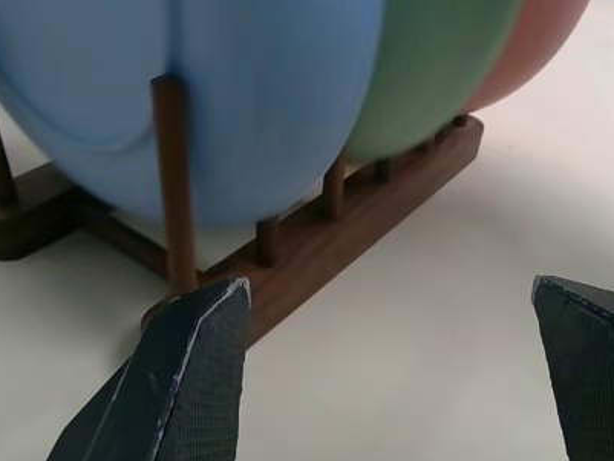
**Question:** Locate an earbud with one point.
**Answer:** I don't see an earbud.

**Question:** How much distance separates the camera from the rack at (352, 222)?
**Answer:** 247 millimeters

